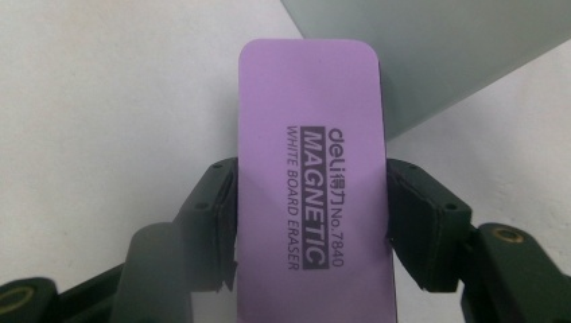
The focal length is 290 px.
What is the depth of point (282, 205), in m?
0.081
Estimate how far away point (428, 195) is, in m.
0.069
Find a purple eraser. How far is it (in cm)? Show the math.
Pixel: (315, 259)
Edge pixels: (239, 181), (384, 181)
Span in pixels = 384 - 239 = 145 px
True span ≈ 4.1 cm
Depth = focal length · true span / span in pixels = 290 · 4.1 / 145 = 8.2 cm
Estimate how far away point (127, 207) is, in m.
0.124
